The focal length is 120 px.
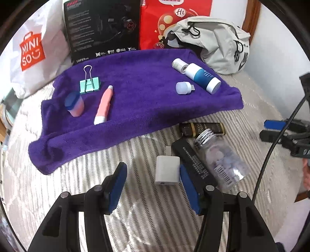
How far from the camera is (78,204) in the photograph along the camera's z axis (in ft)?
0.198

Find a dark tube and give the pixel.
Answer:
[201, 129]

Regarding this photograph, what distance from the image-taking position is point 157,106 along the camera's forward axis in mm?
188

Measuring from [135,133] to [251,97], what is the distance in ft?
1.160

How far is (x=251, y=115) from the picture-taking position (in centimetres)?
20.9

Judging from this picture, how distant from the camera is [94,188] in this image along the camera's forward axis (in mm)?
72

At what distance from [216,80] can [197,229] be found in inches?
9.76

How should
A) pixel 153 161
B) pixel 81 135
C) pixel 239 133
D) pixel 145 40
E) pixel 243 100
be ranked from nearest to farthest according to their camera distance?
pixel 81 135, pixel 153 161, pixel 239 133, pixel 243 100, pixel 145 40

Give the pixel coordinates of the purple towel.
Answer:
(139, 108)

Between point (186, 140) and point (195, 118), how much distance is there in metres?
0.053

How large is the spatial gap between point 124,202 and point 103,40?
382 mm

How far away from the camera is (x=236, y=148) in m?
0.163

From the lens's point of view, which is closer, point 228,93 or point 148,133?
point 148,133

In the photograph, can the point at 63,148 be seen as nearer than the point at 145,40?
Yes

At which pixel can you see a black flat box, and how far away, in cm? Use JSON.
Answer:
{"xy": [193, 164], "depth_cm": 13.5}

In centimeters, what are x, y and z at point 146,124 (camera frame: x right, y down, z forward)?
(-0.8, -1.3, 14.5)

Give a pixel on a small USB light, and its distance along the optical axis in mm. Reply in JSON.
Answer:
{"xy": [184, 88], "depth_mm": 191}

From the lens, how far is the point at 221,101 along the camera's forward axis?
0.166m

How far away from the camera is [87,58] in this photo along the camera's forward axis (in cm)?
26.6

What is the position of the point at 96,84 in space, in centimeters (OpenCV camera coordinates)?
(-10.8, -9.6, 19.5)

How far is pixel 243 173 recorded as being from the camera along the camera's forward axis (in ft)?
0.353

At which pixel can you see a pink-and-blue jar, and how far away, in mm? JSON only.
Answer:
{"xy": [74, 104], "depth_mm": 146}

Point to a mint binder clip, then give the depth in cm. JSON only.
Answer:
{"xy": [90, 84], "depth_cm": 19.2}
